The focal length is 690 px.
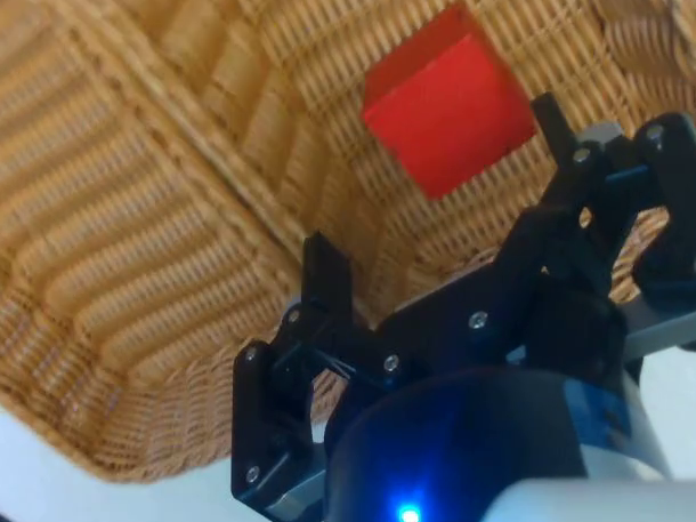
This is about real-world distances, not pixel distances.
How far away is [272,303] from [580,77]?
202 mm

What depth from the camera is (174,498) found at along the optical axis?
53.6 centimetres

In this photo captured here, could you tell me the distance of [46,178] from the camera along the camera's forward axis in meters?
0.363

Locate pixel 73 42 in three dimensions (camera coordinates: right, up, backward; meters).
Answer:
(-0.105, 0.083, -0.270)

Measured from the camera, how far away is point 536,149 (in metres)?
0.329

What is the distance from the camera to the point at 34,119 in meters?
0.344

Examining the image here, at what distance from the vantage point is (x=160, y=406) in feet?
1.432

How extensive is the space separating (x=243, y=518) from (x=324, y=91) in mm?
367

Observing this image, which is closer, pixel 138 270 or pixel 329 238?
pixel 329 238

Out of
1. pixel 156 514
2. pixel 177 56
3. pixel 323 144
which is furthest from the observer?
pixel 156 514

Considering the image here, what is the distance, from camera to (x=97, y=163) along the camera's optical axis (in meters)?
0.356

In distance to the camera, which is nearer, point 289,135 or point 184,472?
point 289,135

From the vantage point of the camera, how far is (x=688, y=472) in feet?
1.565

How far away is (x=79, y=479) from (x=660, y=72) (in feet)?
1.559

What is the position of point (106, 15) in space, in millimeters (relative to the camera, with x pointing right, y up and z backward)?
(-88, 90, -258)

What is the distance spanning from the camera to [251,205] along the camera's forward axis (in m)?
0.300

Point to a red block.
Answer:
[450, 99]

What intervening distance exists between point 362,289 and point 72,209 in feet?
0.537
